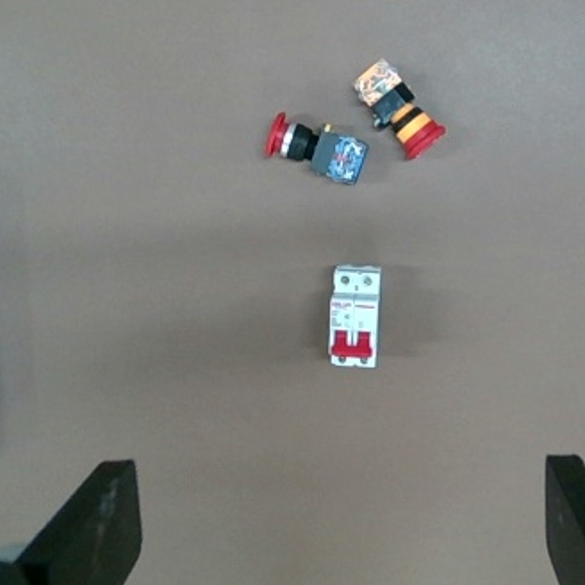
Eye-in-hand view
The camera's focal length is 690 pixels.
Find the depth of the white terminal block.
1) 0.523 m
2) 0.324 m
1)
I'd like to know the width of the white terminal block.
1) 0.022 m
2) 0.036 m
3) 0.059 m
2)
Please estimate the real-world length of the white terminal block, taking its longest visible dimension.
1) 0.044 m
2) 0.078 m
2)
